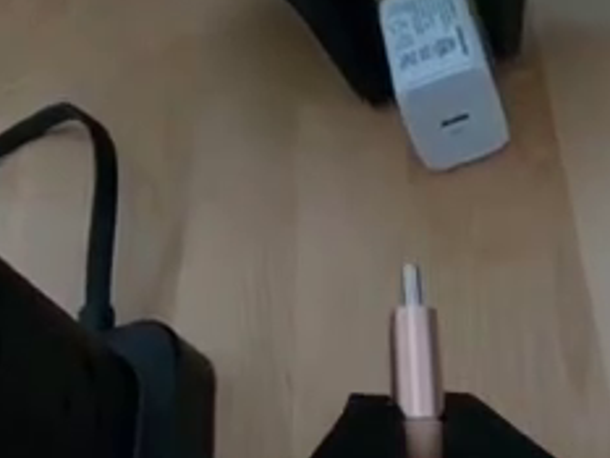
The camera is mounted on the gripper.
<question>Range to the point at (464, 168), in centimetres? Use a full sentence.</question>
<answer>The point at (464, 168) sits 27.0 centimetres from the camera.</answer>
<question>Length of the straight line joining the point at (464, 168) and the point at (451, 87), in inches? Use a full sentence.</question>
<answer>Measured point to point, the point at (464, 168) and the point at (451, 87) are 1.3 inches apart.</answer>
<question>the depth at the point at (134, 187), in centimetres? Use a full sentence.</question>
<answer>The point at (134, 187) appears at a camera distance of 33.3 centimetres.</answer>
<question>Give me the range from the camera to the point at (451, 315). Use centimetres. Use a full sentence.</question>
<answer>The point at (451, 315) is at a depth of 24.0 centimetres.</answer>
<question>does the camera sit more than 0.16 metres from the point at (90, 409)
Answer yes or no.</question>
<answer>yes</answer>
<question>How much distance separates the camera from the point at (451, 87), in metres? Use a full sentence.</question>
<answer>In this image, the depth of the point at (451, 87) is roughly 0.248 metres.</answer>
